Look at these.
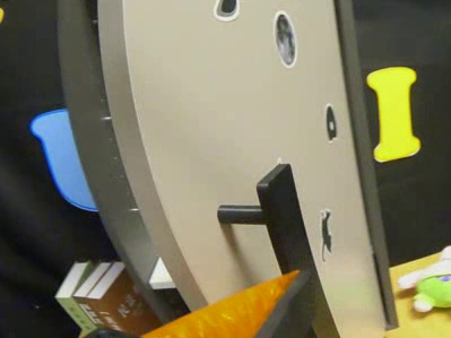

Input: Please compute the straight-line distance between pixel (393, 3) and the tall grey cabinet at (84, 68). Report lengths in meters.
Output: They're about 0.869 m apart.
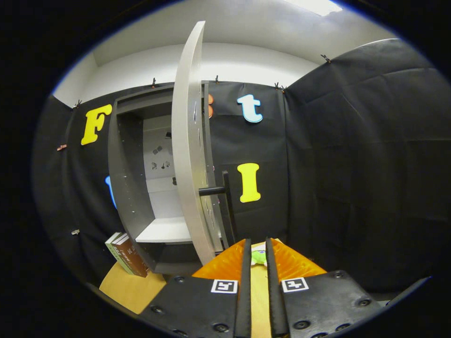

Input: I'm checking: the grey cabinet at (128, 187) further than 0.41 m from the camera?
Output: Yes
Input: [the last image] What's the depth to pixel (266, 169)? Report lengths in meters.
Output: 1.122 m.
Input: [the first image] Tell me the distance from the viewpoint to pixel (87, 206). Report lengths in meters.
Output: Roughly 0.837 m from the viewpoint.
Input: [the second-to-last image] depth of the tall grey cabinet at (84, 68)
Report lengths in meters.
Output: It's about 0.495 m away.
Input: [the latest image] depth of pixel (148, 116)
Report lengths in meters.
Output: Roughly 0.668 m from the viewpoint.
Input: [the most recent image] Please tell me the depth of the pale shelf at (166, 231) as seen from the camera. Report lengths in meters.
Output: The camera is 0.569 m from the pale shelf at (166, 231).
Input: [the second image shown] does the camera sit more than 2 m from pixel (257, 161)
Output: No
